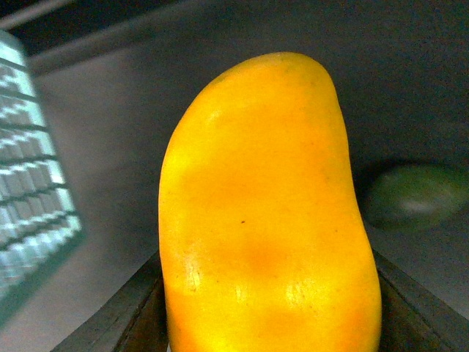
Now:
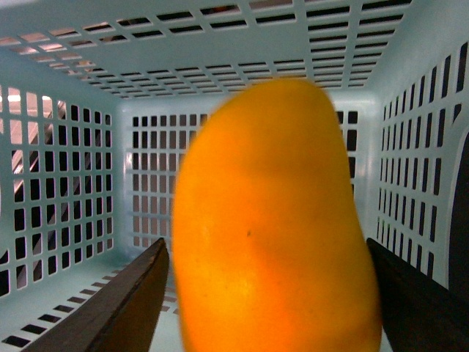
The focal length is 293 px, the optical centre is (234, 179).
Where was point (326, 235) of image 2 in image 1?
moved
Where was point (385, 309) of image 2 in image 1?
on the gripper
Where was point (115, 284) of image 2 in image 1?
on the gripper
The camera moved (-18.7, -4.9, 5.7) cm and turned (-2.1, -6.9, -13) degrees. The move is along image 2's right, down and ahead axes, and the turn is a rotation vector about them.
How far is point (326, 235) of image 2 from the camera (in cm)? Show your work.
Match in image 1: it moved, so can't triangulate
Depth by eye ≈ 7.3 cm
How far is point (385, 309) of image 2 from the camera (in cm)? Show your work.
Match in image 1: it moves with the camera, so can't triangulate
Depth by eye ≈ 8.6 cm
